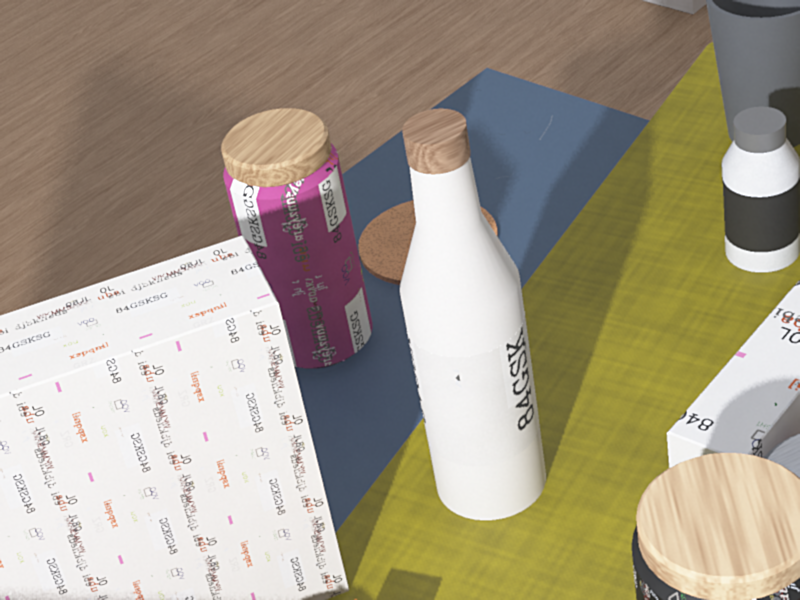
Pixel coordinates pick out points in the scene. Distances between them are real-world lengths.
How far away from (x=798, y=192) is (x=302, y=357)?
0.312 m

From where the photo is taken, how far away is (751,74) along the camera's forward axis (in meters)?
1.103

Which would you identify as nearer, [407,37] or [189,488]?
[189,488]

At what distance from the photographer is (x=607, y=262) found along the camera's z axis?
1.078 m

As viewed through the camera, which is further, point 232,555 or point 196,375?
point 232,555

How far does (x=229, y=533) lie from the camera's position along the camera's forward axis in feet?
2.765

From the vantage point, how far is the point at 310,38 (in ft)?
9.454

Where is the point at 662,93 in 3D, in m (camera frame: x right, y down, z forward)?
(0.395, -0.310, 2.590)

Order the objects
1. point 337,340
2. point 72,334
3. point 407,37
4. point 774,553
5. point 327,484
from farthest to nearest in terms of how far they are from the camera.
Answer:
point 407,37
point 337,340
point 327,484
point 72,334
point 774,553

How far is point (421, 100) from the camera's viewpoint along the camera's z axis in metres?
2.676

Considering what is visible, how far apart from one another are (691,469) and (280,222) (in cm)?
30.6

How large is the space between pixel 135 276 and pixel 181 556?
14.1cm

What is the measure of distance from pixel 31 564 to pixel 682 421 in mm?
337

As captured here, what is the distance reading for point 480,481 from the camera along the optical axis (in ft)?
2.960

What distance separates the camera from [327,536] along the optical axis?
867 millimetres

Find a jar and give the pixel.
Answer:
(299, 231)

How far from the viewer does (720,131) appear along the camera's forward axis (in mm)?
1173

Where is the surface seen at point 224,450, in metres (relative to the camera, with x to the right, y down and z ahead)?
(-0.083, 0.071, 0.813)
